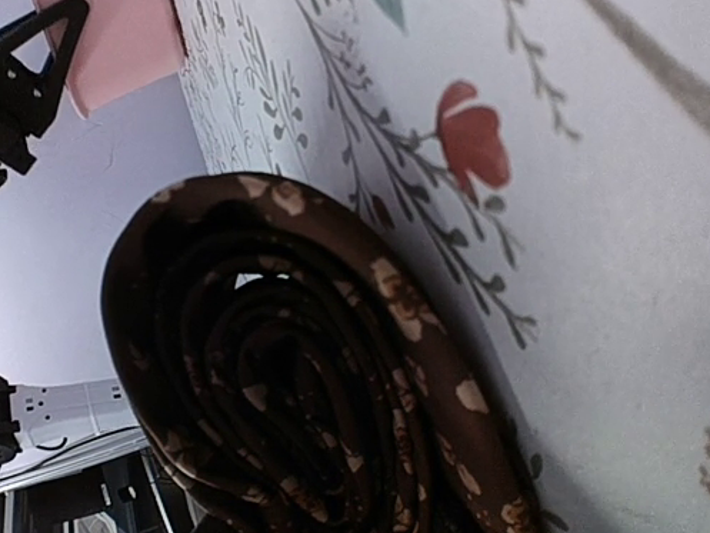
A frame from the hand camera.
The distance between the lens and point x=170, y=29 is 272mm.
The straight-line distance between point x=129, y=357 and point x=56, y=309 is 736mm.
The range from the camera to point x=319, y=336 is 77mm.
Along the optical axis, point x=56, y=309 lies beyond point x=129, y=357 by 594mm.
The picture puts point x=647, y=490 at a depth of 36mm.
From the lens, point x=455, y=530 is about 71mm away.
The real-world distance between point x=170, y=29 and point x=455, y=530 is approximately 311mm.
